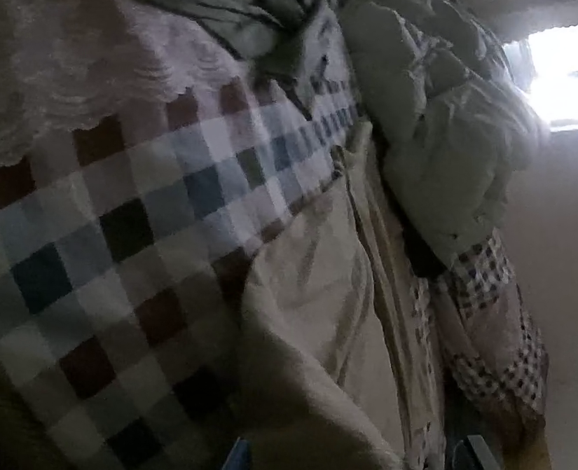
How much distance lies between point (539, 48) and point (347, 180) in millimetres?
1398

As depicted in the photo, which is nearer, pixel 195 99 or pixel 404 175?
pixel 195 99

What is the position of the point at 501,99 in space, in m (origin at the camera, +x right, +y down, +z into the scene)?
(0.417, -0.302, 0.786)

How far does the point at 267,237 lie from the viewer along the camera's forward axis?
27.2cm

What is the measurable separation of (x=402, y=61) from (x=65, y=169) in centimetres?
66.4

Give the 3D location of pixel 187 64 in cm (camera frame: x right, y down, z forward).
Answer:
(-5.6, -9.5, 21.9)

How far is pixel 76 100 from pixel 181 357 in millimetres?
143

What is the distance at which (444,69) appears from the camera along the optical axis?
79.1 centimetres

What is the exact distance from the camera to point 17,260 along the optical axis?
16.5cm

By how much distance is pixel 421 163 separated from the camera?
2.336ft

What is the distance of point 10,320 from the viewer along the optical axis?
0.162 meters

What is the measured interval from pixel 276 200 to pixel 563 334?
70.54 inches

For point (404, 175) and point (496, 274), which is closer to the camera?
point (404, 175)

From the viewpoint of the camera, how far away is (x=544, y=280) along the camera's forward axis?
1.511 m

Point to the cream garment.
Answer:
(316, 338)

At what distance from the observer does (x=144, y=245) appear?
8.13 inches

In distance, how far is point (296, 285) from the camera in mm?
284

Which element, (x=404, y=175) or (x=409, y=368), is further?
(x=404, y=175)
